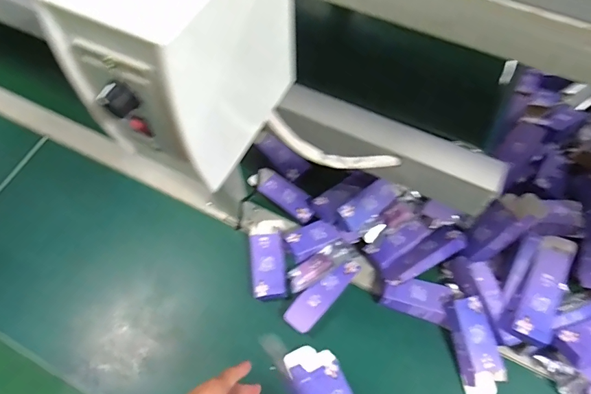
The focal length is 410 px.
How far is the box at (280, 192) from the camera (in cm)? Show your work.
Endpoints: (254, 174), (312, 218)
Real size ≈ 13.6 cm
Size in pixels = sqrt((312 - 254)^2 + (218 - 174)^2) = 73 px
Distance from the camera = focal length * real size / size in pixels = 410 * 13.6 / 73 = 76.4 cm
